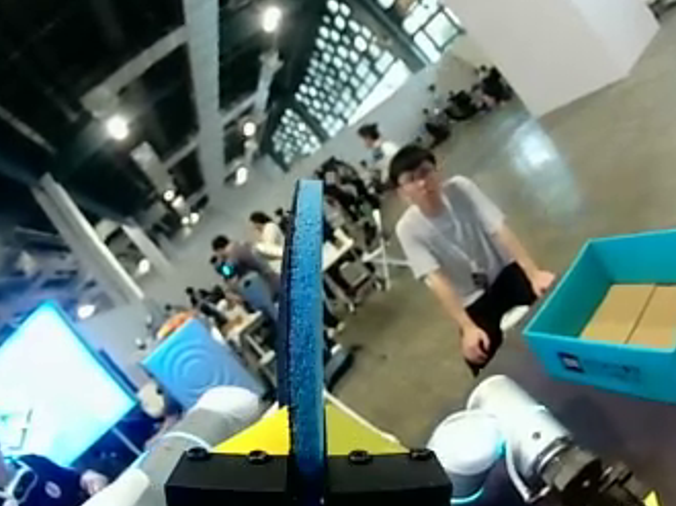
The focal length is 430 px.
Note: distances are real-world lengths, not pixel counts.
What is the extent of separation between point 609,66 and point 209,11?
5405mm

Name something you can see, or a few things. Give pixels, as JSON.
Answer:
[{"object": "insole", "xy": [306, 298]}]

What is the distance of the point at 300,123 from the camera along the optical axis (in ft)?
24.063

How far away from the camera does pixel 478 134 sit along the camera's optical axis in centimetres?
665.0

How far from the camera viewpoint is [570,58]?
461.2 cm

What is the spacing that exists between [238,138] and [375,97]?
254.8 centimetres

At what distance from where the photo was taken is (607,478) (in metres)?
0.442

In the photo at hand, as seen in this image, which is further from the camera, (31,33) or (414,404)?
(31,33)

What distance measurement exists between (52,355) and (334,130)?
6.501 metres

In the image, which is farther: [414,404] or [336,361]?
[336,361]

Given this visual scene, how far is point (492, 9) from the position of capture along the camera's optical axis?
4.939 metres

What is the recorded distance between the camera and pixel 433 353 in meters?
2.935

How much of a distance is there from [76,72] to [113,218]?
9.835 ft

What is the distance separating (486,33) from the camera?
5328 millimetres

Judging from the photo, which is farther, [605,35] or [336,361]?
[605,35]

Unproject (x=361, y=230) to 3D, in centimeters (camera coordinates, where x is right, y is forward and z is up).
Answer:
(29.9, 545.1, 28.4)

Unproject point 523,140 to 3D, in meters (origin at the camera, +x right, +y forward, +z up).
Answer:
(2.566, 5.421, 1.534)

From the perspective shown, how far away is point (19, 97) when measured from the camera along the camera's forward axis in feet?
13.172
